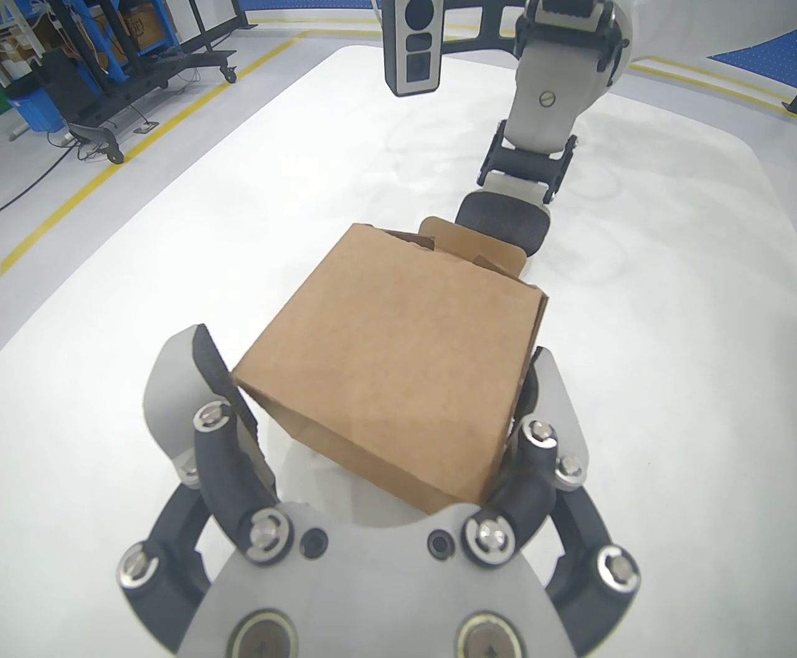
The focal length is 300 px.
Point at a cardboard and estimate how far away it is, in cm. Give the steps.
Pixel: (394, 364)
Opposite edges: (300, 286), (514, 404)
Apparent span = √((514 - 300)² + (404 - 286)²) = 244 px
Actual span ≈ 8.1 cm
Depth = focal length × actual span / apparent span = 300 × 8.1 / 244 = 10.0 cm
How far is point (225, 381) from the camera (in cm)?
8.9
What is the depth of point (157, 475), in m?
0.149
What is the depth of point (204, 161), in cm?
29.0
